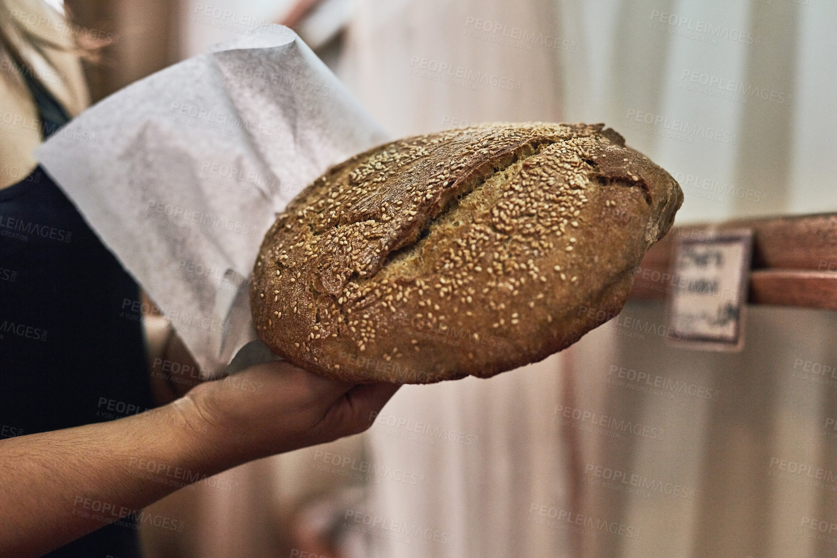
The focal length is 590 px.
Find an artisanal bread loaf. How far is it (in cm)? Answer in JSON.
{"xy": [459, 250], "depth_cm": 32.5}
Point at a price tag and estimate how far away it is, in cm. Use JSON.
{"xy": [711, 291], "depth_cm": 47.4}
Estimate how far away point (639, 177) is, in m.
0.324
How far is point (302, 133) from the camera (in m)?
0.479
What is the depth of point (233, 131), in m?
0.478
